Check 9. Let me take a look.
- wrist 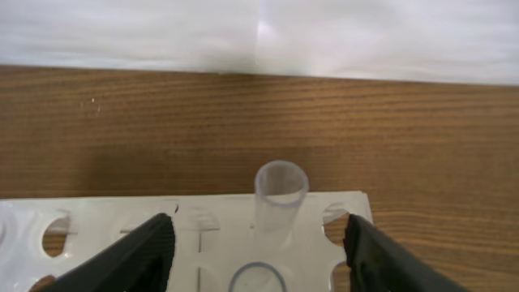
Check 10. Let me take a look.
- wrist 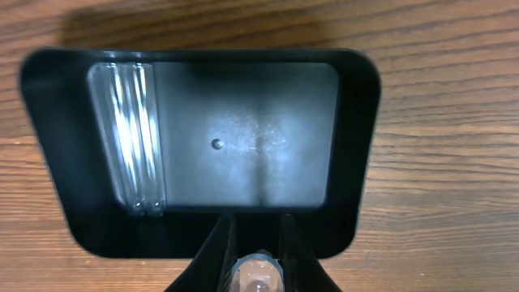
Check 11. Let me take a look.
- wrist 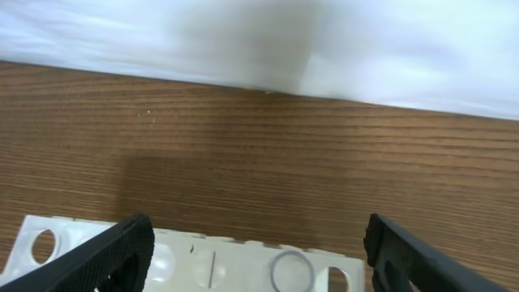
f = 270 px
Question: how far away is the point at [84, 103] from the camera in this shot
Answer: Approx. 10.6 in.

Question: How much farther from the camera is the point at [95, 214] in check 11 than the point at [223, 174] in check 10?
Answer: 1.3 in.

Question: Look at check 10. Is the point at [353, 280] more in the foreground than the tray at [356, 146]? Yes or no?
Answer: No.

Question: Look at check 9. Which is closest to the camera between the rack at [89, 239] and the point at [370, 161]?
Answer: The rack at [89, 239].

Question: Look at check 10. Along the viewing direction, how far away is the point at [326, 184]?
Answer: Approx. 7.9 in.

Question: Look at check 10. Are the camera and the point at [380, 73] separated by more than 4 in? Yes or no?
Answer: Yes.

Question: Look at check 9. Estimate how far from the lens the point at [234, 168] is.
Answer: Approx. 8.8 in.

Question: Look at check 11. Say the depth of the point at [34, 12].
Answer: Approx. 8.4 in.

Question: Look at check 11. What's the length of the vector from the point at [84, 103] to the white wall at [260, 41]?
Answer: Approx. 7.6 in.

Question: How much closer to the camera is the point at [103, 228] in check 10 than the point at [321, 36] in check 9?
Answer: 1.5 in.

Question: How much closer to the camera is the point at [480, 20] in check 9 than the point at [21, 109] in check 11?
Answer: 2.2 in.

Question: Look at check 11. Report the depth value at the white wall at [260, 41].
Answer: Approx. 8.2 in.

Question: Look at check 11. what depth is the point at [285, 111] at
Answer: Approx. 10.4 in.

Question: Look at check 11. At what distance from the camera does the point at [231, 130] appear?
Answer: Approx. 10.1 in.

